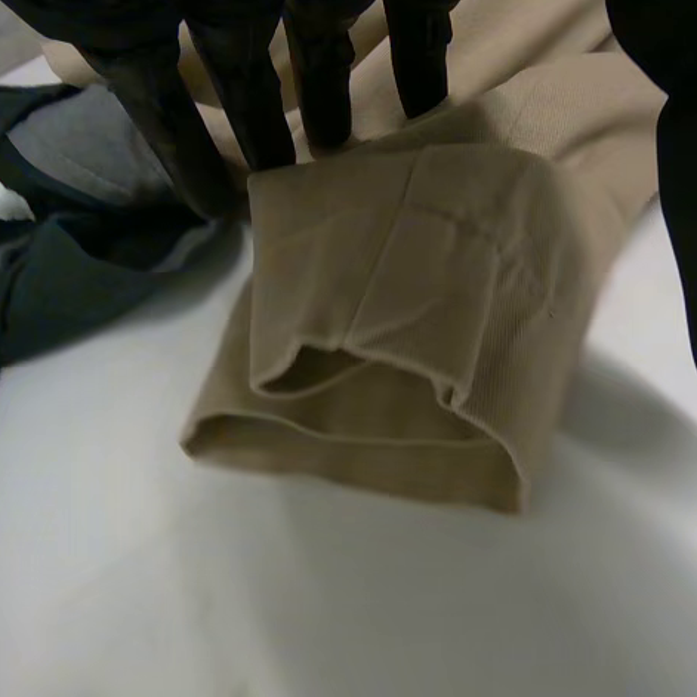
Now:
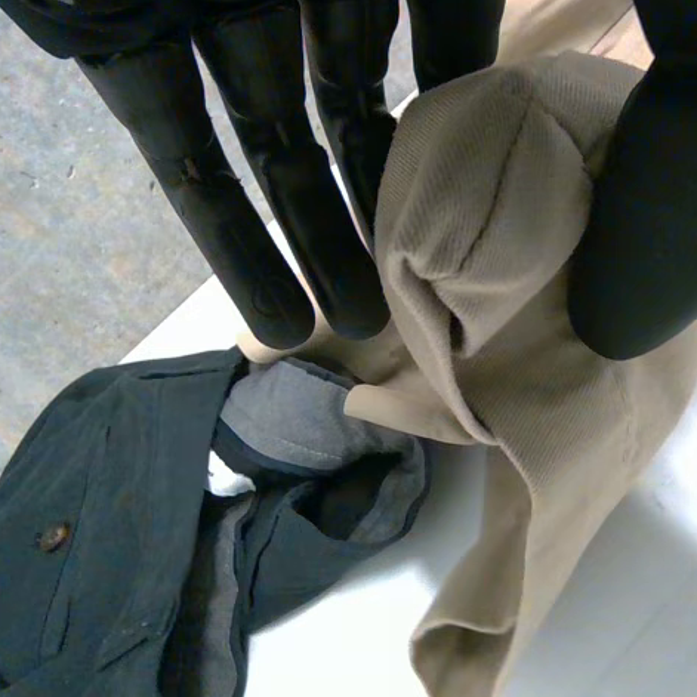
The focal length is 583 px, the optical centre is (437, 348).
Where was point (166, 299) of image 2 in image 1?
[6, 54]
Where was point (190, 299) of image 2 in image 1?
[32, 62]
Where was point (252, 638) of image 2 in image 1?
[2, 370]
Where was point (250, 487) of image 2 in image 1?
[27, 214]
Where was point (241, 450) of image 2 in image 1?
[20, 166]
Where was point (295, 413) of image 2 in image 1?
[86, 132]
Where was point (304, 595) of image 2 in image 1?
[66, 329]
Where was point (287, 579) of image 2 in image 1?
[46, 303]
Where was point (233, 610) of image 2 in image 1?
out of view
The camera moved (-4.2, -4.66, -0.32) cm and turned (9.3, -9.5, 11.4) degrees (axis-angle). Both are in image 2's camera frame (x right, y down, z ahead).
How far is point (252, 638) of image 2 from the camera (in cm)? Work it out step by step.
Match in image 1: (2, 370)
Lens distortion: small
With the camera's turn undone = (2, 370) rotated by (-9.3, 9.5, -11.4) degrees = (147, 530)
Shift in y = 530 - 638 = -108 px
Pixels from centre = 530 - 348 = 182 px
Depth = (focal length * move down - pixels from centre * move ahead) / shift = (583 * (-4.66) - 182 * (-0.32)) / (-108) = (-2716.78 - (-58.24)) / (-108) = -2658.54 / (-108) = 24.6 cm
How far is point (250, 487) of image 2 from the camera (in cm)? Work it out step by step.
Match in image 1: (27, 214)
Lens distortion: small
With the camera's turn undone = (27, 214) rotated by (-9.3, 9.5, -11.4) degrees = (154, 384)
Shift in y = 384 - 487 = -103 px
Pixels from centre = 384 - 348 = 36 px
Depth = (focal length * move down - pixels from centre * move ahead) / shift = (583 * (-4.66) - 36 * (-0.32)) / (-103) = (-2716.78 - (-11.52)) / (-103) = -2705.26 / (-103) = 26.3 cm
